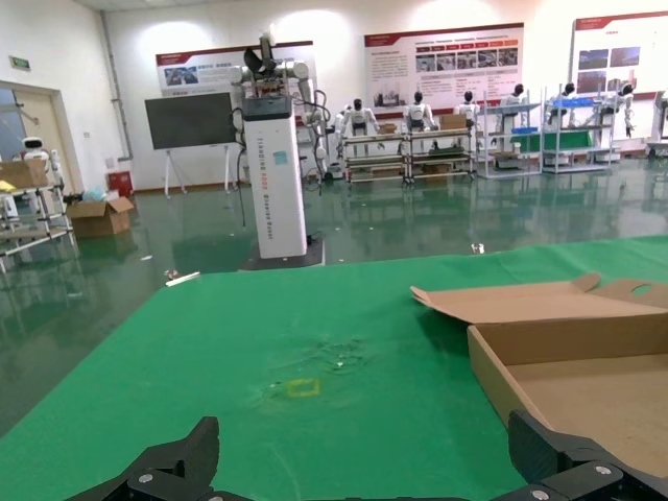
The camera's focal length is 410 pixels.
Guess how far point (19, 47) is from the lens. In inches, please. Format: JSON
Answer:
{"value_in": 198.2}
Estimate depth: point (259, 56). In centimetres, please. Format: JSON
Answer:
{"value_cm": 258.0}
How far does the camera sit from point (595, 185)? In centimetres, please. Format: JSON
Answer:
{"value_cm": 482.9}
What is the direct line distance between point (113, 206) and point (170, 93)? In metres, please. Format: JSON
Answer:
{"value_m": 2.559}
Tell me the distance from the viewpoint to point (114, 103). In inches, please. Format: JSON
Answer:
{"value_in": 258.2}
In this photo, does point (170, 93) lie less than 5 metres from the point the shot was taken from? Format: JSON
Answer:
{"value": false}
